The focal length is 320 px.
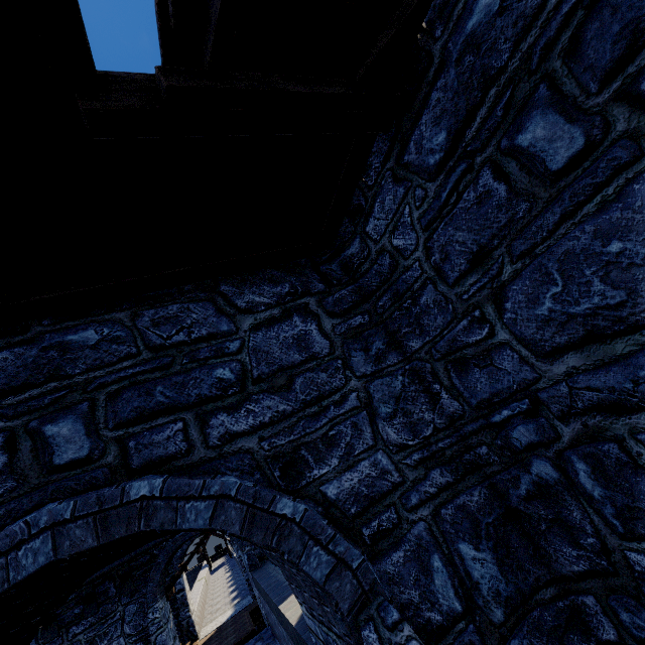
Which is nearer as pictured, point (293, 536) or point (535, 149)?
point (535, 149)

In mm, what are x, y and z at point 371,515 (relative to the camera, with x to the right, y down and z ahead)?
(366, 1445, 2414)

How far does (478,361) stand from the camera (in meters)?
2.58

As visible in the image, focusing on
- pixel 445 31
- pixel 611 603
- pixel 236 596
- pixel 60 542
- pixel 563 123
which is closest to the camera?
pixel 563 123

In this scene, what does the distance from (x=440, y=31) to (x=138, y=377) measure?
10.5 feet

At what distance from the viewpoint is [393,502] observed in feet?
8.22

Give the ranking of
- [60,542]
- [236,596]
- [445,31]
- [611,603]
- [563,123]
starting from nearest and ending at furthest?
[563,123]
[60,542]
[445,31]
[611,603]
[236,596]

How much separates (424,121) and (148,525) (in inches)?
129

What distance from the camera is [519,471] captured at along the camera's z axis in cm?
253

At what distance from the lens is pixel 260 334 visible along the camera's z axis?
9.76 ft

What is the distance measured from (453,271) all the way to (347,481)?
1.83m

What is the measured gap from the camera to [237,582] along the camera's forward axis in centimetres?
2539

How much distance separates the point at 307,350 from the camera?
9.90ft

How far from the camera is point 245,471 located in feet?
7.70

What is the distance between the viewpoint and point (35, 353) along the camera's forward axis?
7.84 feet

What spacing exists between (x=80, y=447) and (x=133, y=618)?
12284 mm

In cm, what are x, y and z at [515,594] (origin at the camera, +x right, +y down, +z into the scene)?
(143, 201, 239)

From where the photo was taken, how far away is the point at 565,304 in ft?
6.33

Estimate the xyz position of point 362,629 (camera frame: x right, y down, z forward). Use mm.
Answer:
(244, 1878, 1974)

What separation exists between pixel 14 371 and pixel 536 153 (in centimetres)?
368

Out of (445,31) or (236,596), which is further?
(236,596)

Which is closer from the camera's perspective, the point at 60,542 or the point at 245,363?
the point at 60,542

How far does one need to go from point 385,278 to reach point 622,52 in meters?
2.07
